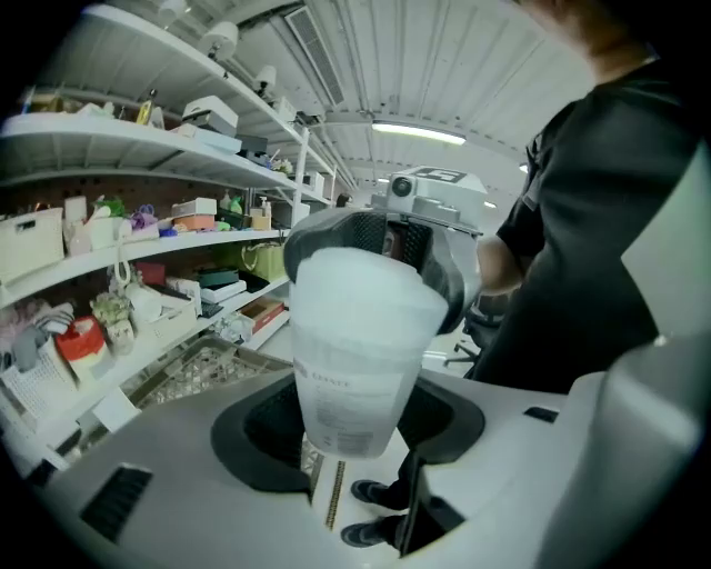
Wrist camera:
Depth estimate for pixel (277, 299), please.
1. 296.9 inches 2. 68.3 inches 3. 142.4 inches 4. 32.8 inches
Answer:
2. 68.3 inches
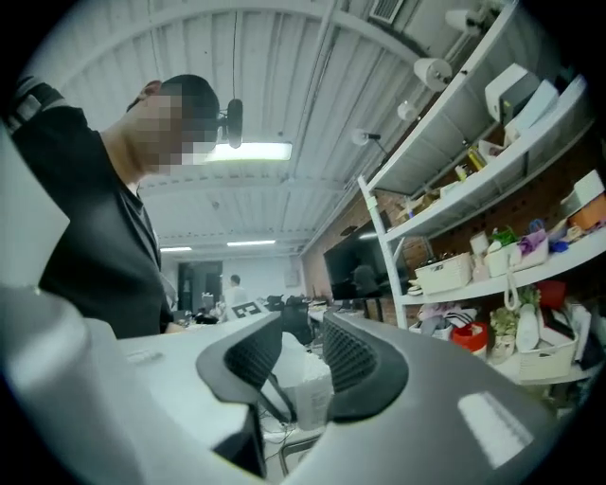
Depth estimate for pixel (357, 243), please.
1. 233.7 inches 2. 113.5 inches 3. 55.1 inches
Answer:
3. 55.1 inches
